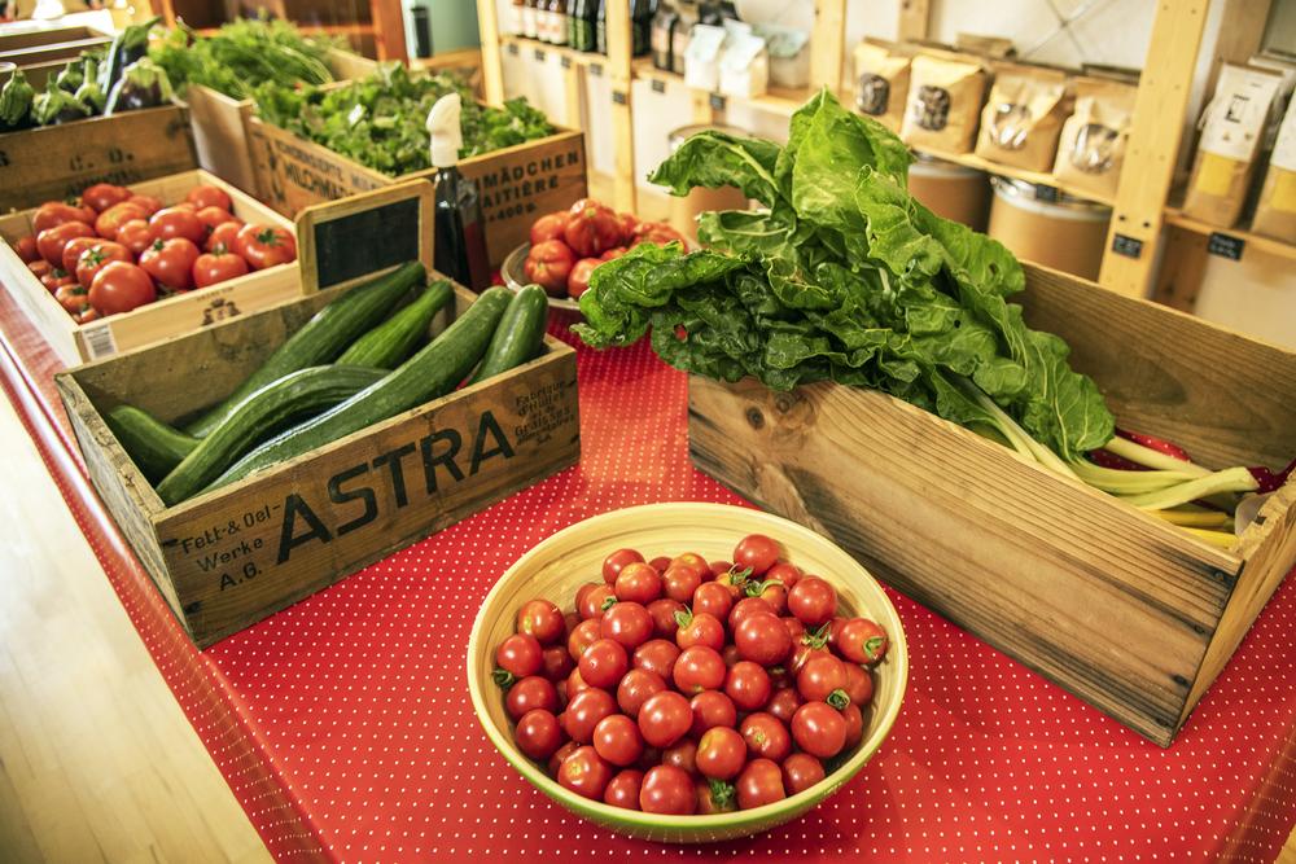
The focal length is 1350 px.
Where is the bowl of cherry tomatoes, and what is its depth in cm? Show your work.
Location: (686, 670)
Edge pixels: (468, 666), (907, 674)
Span in pixels = √((907 - 468)² + (674 - 666)²) = 439 px
Physical span ≈ 29.0 cm
Depth = focal length × physical span / span in pixels = 1350 × 29.0 / 439 = 89.2 cm
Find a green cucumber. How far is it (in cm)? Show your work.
Location: (390, 389)
Edge pixels: (204, 490), (509, 295)
Span in pixels = √((509 - 204)² + (490 - 295)²) = 362 px
Physical span ≈ 29.5 cm
Depth = focal length × physical span / span in pixels = 1350 × 29.5 / 362 = 110.0 cm
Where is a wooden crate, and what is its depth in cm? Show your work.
Location: (312, 487)
Edge pixels: (103, 495), (577, 441)
Span in pixels = √((577 - 103)² + (495 - 441)²) = 477 px
Physical span ≈ 37.6 cm
Depth = focal length × physical span / span in pixels = 1350 × 37.6 / 477 = 106.4 cm
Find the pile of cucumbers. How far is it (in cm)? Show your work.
Location: (338, 378)
Edge pixels: (136, 464), (541, 293)
Span in pixels = √((541 - 136)² + (464 - 293)²) = 440 px
Physical span ≈ 36.5 cm
Depth = focal length × physical span / span in pixels = 1350 × 36.5 / 440 = 112.0 cm
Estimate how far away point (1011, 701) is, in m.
0.949
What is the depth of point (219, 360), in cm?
119.0
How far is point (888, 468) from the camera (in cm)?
97.8
